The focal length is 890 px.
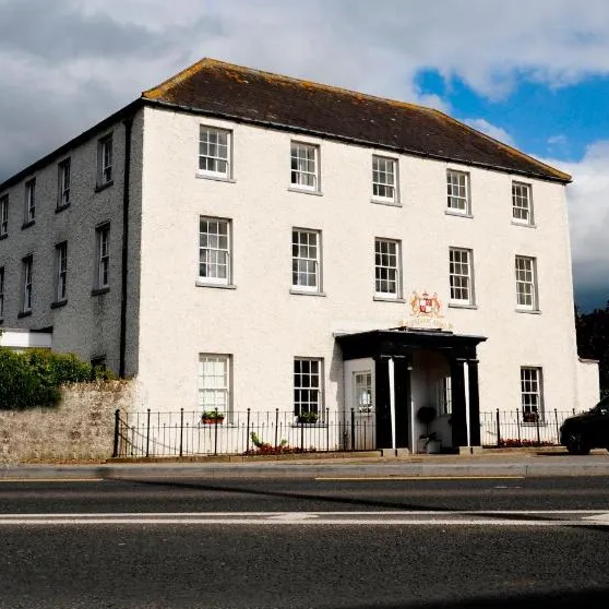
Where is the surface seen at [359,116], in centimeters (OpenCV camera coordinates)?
(180, -614, 2915)

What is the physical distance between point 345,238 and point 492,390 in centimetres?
682

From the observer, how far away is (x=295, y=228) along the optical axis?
25549 mm

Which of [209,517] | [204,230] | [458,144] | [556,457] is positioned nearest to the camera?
[209,517]

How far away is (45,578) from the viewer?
5549mm

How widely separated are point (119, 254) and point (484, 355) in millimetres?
11691

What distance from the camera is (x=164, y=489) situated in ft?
40.2

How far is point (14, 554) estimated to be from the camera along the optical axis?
635cm

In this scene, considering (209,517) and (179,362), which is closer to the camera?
(209,517)

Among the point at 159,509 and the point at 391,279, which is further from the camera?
the point at 391,279

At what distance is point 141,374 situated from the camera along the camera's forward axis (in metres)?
22.3

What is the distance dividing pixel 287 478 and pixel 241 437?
8.98 m

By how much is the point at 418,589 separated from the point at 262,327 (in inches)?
756

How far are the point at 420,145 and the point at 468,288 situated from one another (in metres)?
4.85

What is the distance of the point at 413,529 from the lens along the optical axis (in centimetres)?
752

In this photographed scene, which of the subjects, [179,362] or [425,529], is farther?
[179,362]

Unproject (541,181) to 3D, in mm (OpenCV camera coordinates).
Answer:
(8234, -4259, 31025)

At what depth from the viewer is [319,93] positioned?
2956cm

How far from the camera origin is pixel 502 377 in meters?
28.4

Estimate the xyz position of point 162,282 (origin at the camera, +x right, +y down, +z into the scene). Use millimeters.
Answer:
(-3673, -577, 23039)

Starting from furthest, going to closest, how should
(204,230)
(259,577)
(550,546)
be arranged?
1. (204,230)
2. (550,546)
3. (259,577)

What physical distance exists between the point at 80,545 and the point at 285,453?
16.4 meters

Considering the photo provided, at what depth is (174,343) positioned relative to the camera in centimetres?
2298
